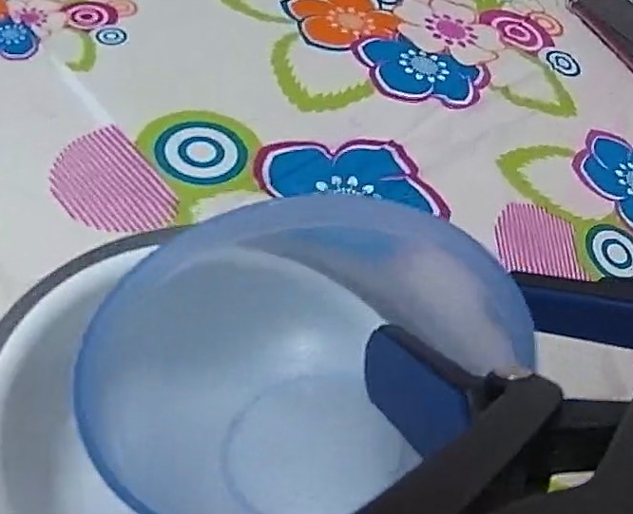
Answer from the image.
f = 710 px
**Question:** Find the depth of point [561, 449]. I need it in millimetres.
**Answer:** 96 mm

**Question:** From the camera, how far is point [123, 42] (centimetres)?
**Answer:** 33.2 cm

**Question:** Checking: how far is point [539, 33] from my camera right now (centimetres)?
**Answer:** 43.9 cm

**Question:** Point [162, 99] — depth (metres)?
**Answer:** 0.311 m

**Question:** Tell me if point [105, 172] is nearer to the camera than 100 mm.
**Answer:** no

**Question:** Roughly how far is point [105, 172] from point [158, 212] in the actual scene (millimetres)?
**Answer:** 29 mm

